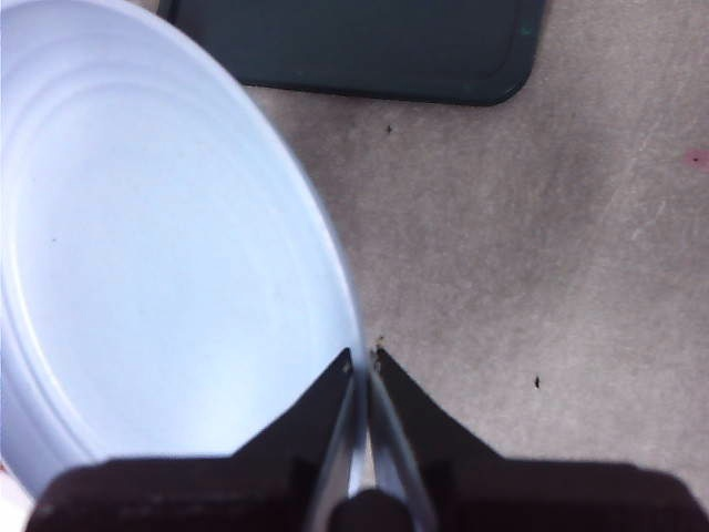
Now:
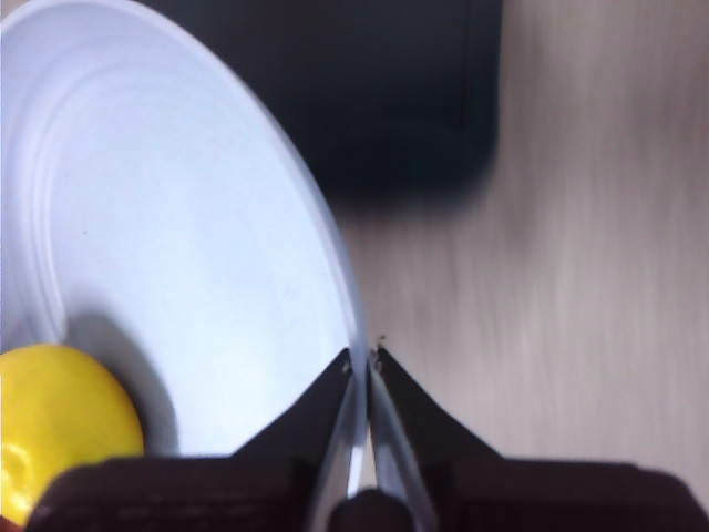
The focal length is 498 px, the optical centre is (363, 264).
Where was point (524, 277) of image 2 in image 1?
[532, 166]
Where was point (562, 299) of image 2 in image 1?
[558, 183]
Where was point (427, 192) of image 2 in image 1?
[467, 93]
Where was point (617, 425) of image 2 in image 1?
[586, 280]
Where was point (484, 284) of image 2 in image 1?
[499, 170]
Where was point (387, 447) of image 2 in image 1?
on the gripper
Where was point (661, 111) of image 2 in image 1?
[648, 53]
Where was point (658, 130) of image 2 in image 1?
[644, 66]
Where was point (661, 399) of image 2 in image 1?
[622, 260]
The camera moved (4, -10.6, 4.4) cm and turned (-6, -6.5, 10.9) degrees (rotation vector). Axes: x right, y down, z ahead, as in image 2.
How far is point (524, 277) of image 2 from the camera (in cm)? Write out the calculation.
Same point in image 1: (532, 166)
Lens distortion: small
Corrected for the turn = (532, 166) rotated by (6, 6.5, -10.9) degrees = (575, 66)
Parallax in y = 66 - 277 = -211 px
Pixels from centre = 66 - 264 = -198 px
Depth = (focal length * move down - pixels from centre * move ahead) / parallax = (498 * (-10.6) - (-198) * 4.4) / (-211) = (-5278.8 - (-871.2)) / (-211) = -4407.6 / (-211) = 20.9 cm
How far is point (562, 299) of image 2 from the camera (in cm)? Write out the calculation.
Same point in image 1: (558, 183)
Lens distortion: small
Corrected for the turn = (558, 183) rotated by (6, 6.5, -10.9) degrees = (607, 78)
Parallax in y = 78 - 299 = -221 px
Pixels from centre = 78 - 264 = -186 px
Depth = (focal length * move down - pixels from centre * move ahead) / parallax = (498 * (-10.6) - (-186) * 4.4) / (-221) = (-5278.8 - (-818.4)) / (-221) = -4460.4 / (-221) = 20.2 cm
